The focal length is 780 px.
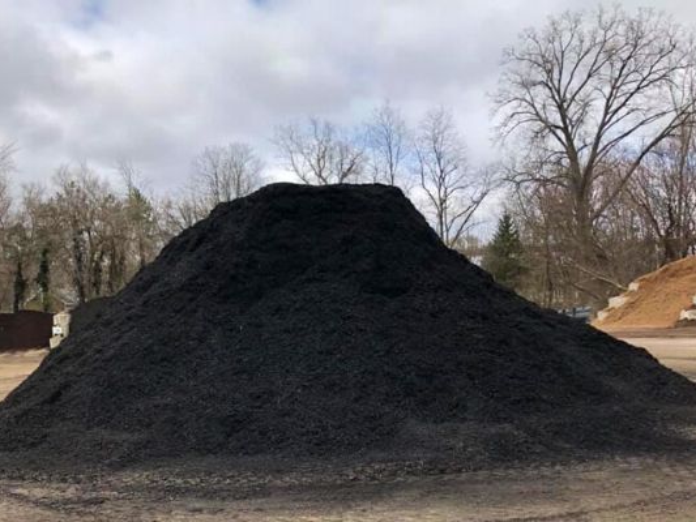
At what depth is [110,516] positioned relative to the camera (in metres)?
5.29

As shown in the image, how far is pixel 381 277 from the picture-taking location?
30.6ft

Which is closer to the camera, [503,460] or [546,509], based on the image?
[546,509]

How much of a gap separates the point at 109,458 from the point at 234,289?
2860mm

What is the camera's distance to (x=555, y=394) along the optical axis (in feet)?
26.5

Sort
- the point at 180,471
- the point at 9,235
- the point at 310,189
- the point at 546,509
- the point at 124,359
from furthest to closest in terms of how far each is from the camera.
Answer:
the point at 9,235, the point at 310,189, the point at 124,359, the point at 180,471, the point at 546,509

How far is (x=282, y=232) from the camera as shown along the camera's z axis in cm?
1001

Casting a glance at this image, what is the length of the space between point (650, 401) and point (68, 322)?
31297mm

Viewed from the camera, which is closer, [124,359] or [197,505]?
[197,505]

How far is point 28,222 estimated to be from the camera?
53919 mm

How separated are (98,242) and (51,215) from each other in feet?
11.5

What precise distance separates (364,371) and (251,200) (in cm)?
387

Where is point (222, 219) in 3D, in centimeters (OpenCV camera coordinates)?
(-172, -57, 1077)

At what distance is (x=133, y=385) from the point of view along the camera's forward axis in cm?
792

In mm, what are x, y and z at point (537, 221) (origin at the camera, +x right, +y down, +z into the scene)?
(13397, -2818, 55417)

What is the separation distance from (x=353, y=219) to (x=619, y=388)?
386 cm

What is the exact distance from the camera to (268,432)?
703 cm

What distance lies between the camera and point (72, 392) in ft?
26.9

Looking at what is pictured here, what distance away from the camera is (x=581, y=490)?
18.5 feet

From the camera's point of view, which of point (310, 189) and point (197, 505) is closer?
point (197, 505)

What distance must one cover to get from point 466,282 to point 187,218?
52827 millimetres

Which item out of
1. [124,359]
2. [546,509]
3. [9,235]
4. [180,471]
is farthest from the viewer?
[9,235]

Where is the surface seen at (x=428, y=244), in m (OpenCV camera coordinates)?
(1.07, -0.22, 10.39)
